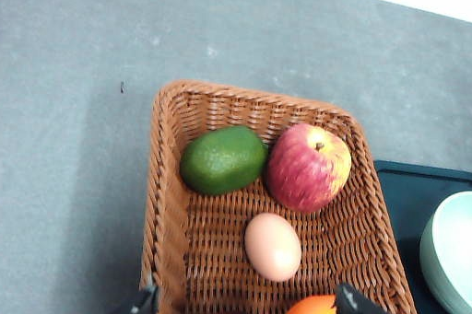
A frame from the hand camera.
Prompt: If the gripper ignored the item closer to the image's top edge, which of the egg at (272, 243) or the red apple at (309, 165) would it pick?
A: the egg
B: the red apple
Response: A

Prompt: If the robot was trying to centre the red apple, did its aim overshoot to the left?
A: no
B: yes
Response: B

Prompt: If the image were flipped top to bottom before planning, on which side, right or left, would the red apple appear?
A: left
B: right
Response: B

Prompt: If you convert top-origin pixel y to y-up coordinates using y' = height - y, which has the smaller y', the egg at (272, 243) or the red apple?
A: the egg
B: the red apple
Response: A

